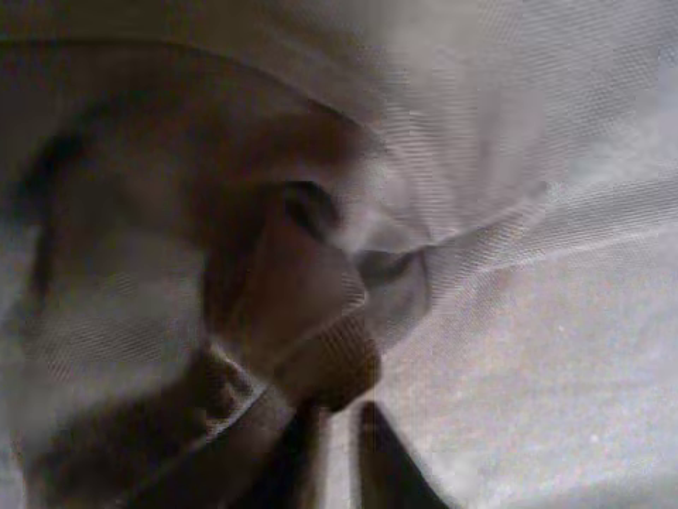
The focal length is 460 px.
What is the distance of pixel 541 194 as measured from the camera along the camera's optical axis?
121 mm

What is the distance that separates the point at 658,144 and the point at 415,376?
0.326 feet

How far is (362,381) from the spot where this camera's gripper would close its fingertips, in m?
0.013

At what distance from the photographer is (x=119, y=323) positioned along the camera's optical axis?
0.406ft

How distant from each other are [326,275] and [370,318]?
3.5 centimetres

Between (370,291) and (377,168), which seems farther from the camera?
(370,291)

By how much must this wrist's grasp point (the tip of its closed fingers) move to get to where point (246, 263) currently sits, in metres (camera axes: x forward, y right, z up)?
(0.018, -0.023, 0.032)

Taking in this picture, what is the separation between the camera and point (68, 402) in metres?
0.138

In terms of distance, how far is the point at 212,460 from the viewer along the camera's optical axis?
15.2 cm

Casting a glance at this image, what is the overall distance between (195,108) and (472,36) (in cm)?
6.1

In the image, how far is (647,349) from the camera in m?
0.164

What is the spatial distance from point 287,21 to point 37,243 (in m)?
0.077

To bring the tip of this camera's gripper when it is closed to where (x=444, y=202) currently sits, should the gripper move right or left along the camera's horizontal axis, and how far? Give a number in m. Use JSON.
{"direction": "right", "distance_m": 0.027}

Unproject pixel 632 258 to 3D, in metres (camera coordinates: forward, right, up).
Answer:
(0.138, 0.089, -0.001)

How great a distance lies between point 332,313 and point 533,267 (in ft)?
0.224

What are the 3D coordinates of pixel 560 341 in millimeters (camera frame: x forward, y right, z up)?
(156, 76, -30)

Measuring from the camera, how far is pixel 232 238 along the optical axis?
0.369 feet

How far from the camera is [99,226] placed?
0.355 feet

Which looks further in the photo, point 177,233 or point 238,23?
point 177,233

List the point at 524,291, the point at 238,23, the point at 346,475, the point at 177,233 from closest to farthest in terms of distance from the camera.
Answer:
the point at 238,23 → the point at 177,233 → the point at 524,291 → the point at 346,475

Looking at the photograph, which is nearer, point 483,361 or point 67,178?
point 67,178

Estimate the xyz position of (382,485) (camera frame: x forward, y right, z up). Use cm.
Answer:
(6.1, 0.6, -3.1)

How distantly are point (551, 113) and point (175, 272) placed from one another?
100 millimetres

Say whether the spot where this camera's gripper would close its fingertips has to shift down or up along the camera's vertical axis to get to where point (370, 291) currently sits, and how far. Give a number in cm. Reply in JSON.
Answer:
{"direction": "up", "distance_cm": 2.3}

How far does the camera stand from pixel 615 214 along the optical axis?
128 millimetres

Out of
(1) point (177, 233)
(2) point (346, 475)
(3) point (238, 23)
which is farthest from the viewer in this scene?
(2) point (346, 475)

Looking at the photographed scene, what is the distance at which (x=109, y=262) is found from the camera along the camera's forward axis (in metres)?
0.113
